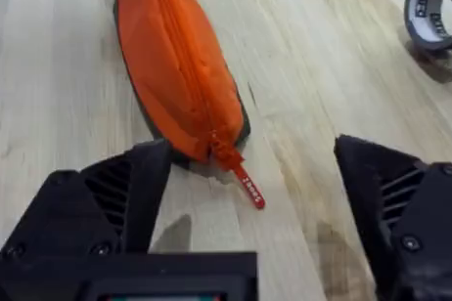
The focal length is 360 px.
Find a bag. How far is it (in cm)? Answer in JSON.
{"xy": [174, 57], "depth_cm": 25.1}
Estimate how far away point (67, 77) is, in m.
0.34
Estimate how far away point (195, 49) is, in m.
0.25
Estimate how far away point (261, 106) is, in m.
0.34
